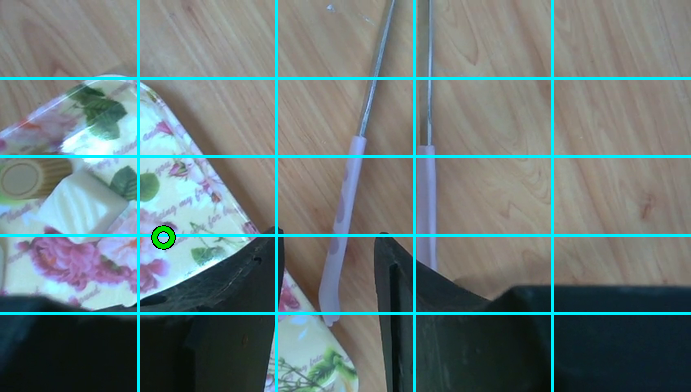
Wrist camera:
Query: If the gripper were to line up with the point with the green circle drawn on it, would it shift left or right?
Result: left
